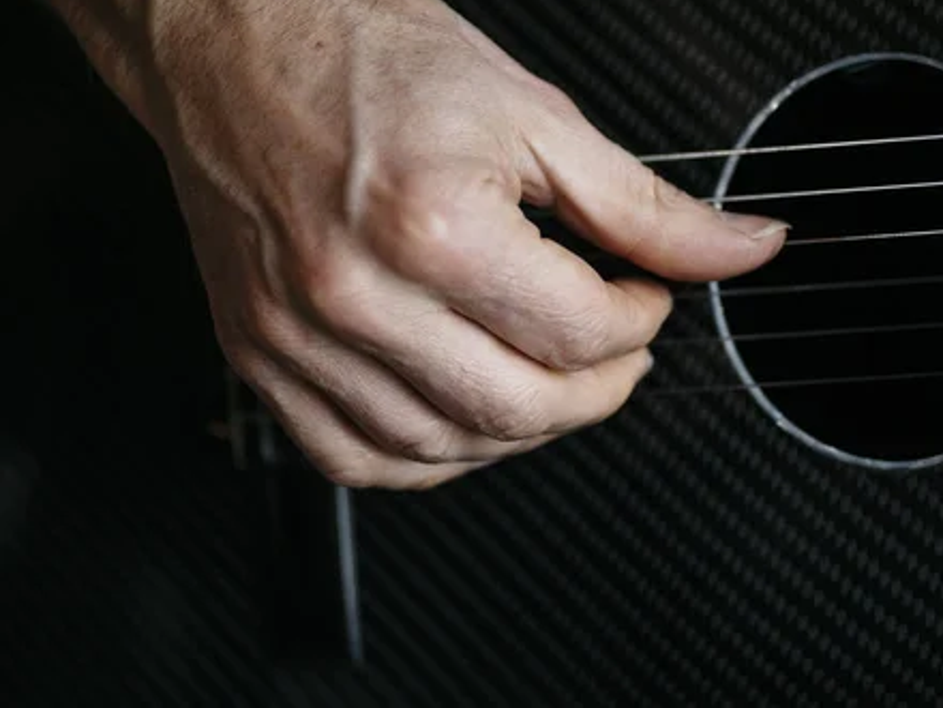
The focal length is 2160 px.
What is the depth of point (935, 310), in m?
0.432
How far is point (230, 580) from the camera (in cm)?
48.8
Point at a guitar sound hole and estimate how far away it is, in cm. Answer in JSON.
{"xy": [866, 292], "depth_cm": 43.9}
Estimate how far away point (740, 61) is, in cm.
44.1
